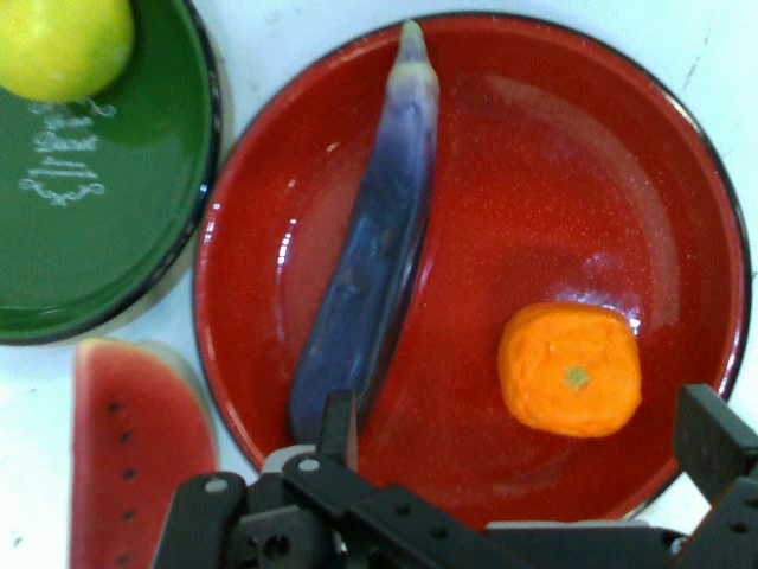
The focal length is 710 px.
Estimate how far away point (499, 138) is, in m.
0.345
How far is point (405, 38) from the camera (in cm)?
31.6
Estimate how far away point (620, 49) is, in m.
0.336
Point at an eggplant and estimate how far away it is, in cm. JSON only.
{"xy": [367, 249], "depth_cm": 31.9}
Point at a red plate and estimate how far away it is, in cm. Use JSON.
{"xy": [698, 212], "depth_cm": 30.6}
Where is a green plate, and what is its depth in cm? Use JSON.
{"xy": [108, 236], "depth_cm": 39.0}
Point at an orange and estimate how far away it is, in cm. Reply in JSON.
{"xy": [572, 368], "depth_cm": 28.1}
